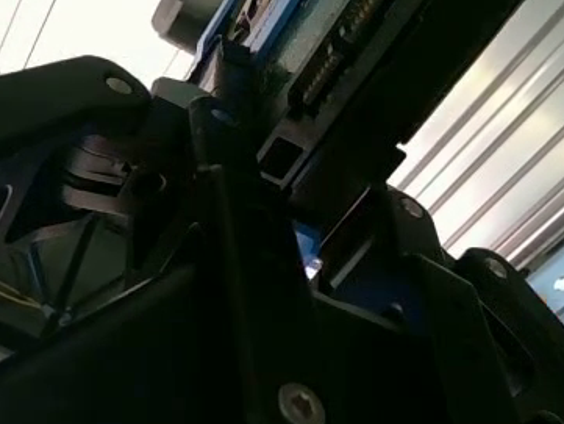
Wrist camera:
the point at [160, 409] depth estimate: 3 inches.
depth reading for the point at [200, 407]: 3 inches.
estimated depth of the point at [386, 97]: 5 inches.
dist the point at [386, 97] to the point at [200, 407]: 3 inches.
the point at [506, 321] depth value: 5 inches.
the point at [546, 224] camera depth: 24 inches.
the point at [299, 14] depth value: 6 inches.
